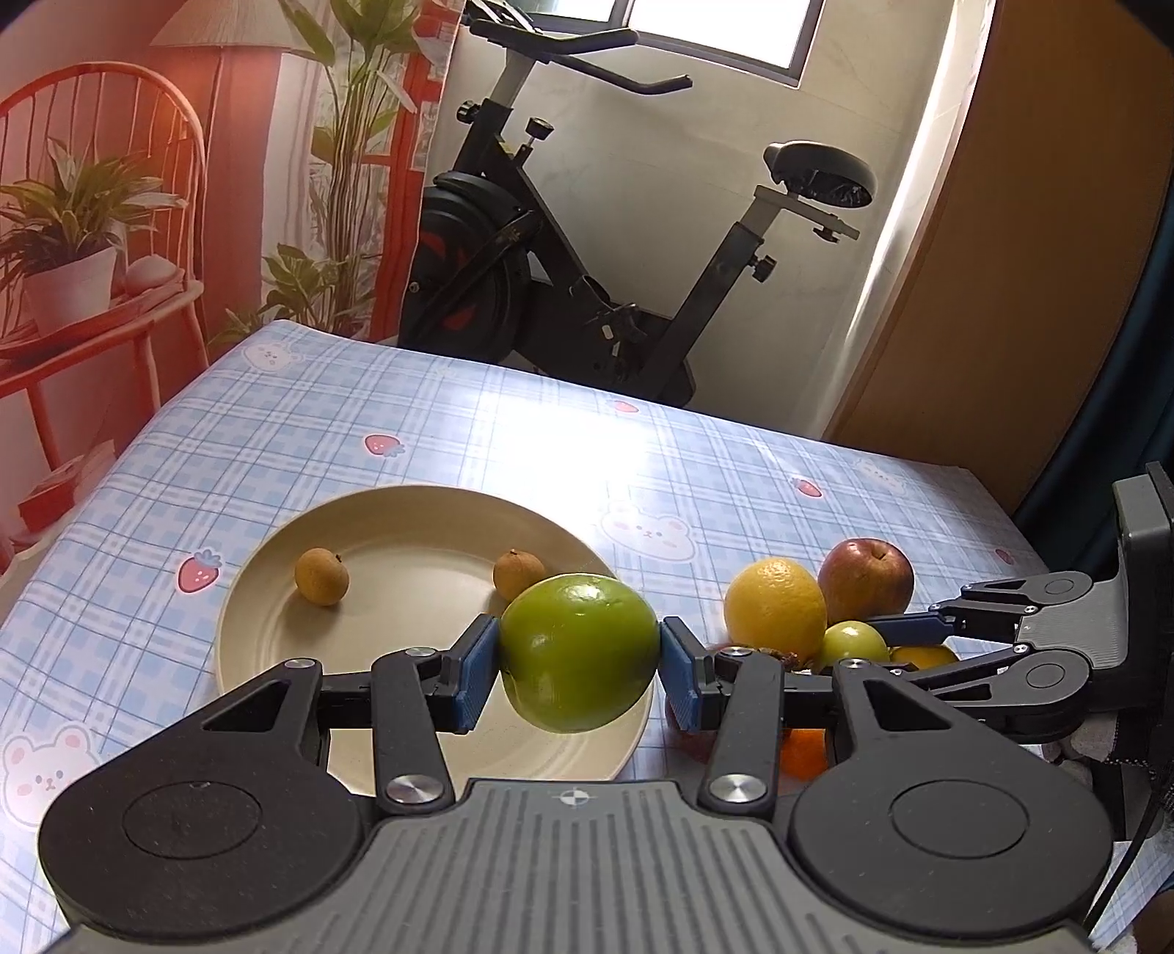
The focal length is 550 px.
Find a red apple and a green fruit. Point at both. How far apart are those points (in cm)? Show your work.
Red apple: at (866, 577), depth ≈ 28.5 cm
Green fruit: at (580, 641), depth ≈ 12.7 cm
Offset across the image ≈ 16.3 cm
Depth offset = 28.5 - 12.7 = 15.8 cm
Distance = √(offset across the image² + depth offset²) = √(16.3² + 15.8²) = 22.7 cm
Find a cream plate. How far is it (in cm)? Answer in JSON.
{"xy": [442, 531], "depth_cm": 30.4}
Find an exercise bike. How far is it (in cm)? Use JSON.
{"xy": [475, 299], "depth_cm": 119.2}
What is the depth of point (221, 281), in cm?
68.6
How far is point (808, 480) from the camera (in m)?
0.531
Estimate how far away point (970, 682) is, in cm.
19.5
